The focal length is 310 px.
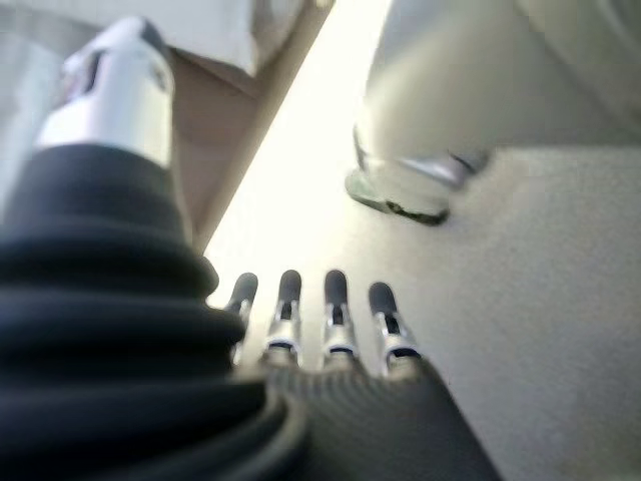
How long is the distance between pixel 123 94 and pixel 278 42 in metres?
0.403

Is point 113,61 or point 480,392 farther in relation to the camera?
point 480,392

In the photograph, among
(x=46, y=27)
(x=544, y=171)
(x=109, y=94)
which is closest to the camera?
(x=109, y=94)

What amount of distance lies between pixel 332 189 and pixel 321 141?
9.0 cm

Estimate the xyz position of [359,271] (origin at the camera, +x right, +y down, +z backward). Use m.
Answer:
(0.105, 0.091, -0.564)

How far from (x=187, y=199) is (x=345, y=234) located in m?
0.274

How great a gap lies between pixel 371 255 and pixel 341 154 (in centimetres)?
18.8

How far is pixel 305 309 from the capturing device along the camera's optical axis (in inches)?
22.83

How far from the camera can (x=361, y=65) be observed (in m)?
0.562

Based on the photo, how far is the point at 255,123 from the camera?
1.521 ft

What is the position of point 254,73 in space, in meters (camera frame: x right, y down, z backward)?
(-0.059, -0.191, -0.414)

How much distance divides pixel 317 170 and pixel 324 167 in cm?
1.2

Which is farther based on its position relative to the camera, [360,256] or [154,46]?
[360,256]

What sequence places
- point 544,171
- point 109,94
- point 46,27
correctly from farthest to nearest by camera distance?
point 544,171 → point 46,27 → point 109,94

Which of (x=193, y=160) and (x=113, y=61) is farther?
(x=193, y=160)

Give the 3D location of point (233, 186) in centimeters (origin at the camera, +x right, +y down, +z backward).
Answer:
(-10.9, -5.5, -51.1)

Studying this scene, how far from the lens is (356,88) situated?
1.849 ft

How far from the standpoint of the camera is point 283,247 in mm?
587

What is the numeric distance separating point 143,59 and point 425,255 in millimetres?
538

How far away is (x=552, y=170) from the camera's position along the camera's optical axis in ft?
1.645

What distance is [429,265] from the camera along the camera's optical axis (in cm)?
54.4

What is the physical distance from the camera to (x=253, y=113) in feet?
1.486

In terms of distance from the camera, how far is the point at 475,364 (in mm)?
535
